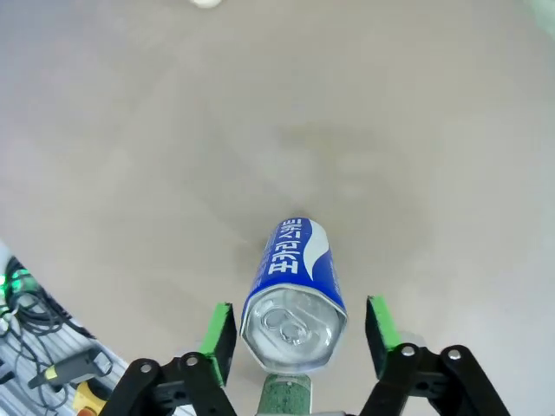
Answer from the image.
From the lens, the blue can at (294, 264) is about 16 centimeters away.
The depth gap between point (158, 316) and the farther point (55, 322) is 13 centimeters.
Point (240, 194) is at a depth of 27 centimeters.
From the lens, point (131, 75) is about 25 centimeters away.
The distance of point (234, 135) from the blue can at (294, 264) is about 14 centimeters.
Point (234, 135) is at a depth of 26 centimeters.
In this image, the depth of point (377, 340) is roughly 13 centimeters.
